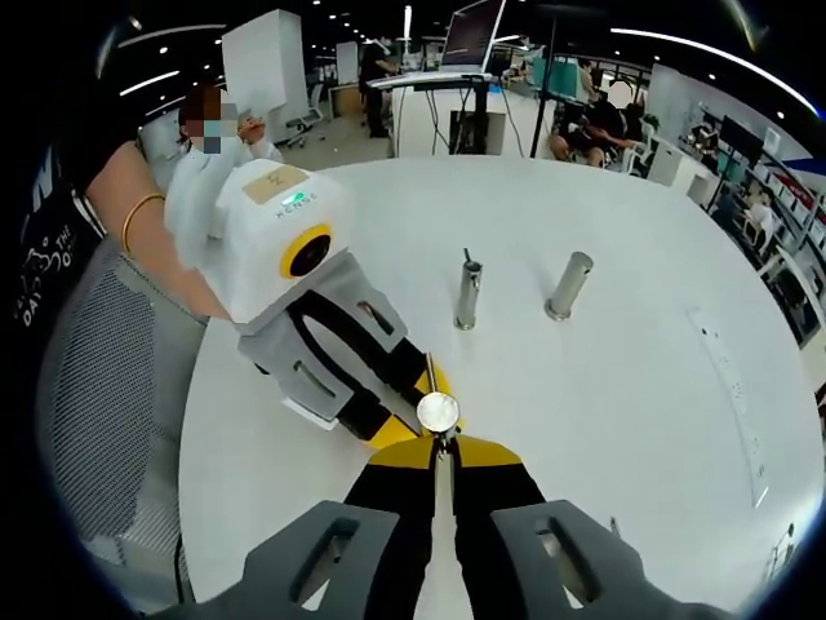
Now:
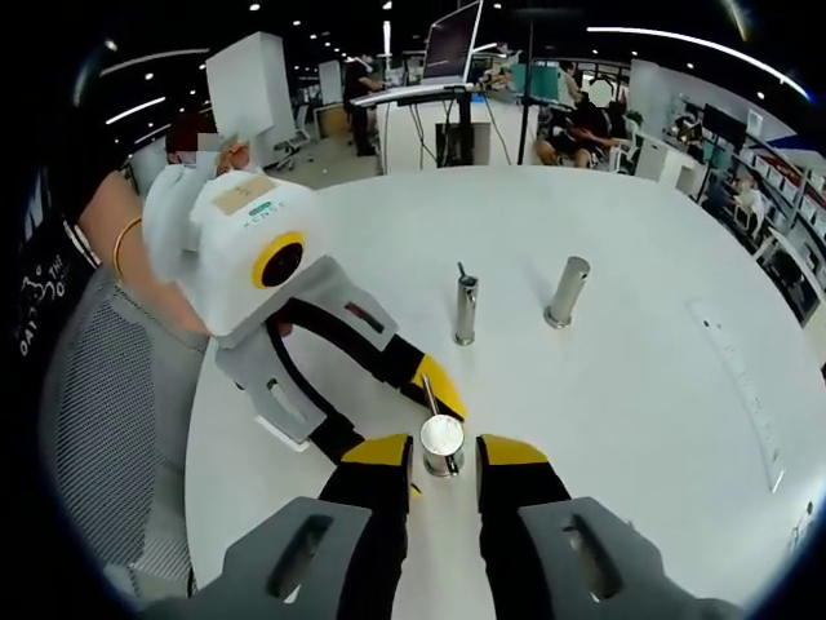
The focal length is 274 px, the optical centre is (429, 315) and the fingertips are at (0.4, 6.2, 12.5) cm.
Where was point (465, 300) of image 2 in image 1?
[468, 285]
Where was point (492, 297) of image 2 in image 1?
[495, 284]
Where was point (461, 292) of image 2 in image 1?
[465, 277]
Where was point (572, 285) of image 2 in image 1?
[574, 280]
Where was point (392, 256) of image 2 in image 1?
[399, 238]
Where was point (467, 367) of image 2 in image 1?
[466, 351]
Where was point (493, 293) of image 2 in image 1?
[497, 281]
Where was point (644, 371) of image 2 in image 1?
[640, 372]
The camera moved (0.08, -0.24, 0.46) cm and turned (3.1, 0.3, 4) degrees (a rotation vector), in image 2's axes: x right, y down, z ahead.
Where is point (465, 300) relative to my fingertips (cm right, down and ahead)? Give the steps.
In image 1: (468, 285)
Lens distortion: small
With the camera's turn undone = (468, 285) rotated by (-3.1, -0.3, -4) degrees = (465, 297)
Disparity in y = 297 − 300 = -3 px, too small to triangulate
Estimated depth ≈ 18.4 cm
Right of the camera = (x − centre x) × depth / focal length = (465 − 429) × 18.4 / 274 = 2.4 cm
Down from the camera = (y − centre y) × depth / focal length = (300 − 315) × 18.4 / 274 = -1.0 cm
From the fingertips = (right, down, depth) − fingertips = (2.4, -1.0, 18.4) − (0.4, 6.2, 12.5) = (2.0, -7.2, 5.9) cm
Between the fingers? no
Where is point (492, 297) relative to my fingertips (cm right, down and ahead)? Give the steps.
In image 1: (495, 284)
Lens distortion: small
With the camera's turn undone = (495, 284) rotated by (-3.1, -0.3, -4) degrees = (491, 295)
Disparity in y = 295 − 297 = -2 px, too small to triangulate
Estimated depth ≈ 25.4 cm
Right of the camera = (x − centre x) × depth / focal length = (492 − 429) × 25.4 / 274 = 5.8 cm
Down from the camera = (y − centre y) × depth / focal length = (297 − 315) × 25.4 / 274 = -1.7 cm
From the fingertips = (right, down, depth) − fingertips = (5.8, -1.7, 25.4) − (0.4, 6.2, 12.5) = (5.4, -7.9, 12.9) cm
Between the fingers? no
